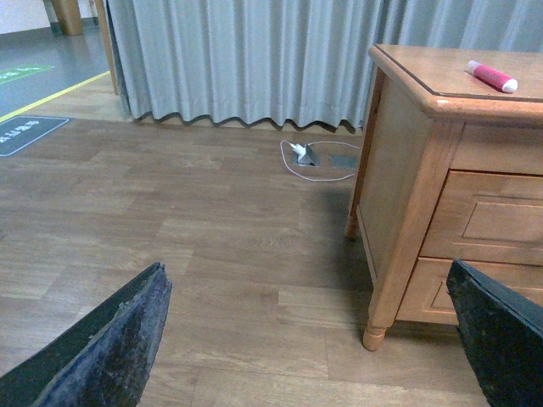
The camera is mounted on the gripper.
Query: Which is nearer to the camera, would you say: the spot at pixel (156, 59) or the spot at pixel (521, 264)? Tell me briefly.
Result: Should be the spot at pixel (521, 264).
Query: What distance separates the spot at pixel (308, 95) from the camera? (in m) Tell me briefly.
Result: Roughly 1.63 m.
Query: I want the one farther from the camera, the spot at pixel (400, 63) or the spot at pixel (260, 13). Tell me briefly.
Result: The spot at pixel (260, 13), it's more distant.
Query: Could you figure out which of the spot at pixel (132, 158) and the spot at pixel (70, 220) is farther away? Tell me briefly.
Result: The spot at pixel (132, 158), it's more distant.
